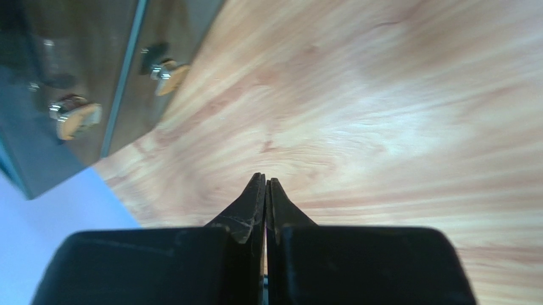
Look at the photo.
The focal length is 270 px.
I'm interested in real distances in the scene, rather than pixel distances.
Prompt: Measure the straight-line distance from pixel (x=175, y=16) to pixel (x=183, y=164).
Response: 24.0 cm

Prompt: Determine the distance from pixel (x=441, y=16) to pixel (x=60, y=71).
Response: 21.7 cm

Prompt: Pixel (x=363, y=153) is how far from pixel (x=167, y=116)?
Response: 25.2 cm

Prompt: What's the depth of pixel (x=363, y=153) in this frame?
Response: 22.0 cm

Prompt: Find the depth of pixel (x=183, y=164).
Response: 39.9 cm

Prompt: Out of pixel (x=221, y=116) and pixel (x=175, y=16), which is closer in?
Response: pixel (x=175, y=16)

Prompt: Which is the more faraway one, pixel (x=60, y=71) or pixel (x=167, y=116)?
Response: pixel (x=167, y=116)

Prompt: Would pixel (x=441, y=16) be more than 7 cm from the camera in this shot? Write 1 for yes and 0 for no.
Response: 1

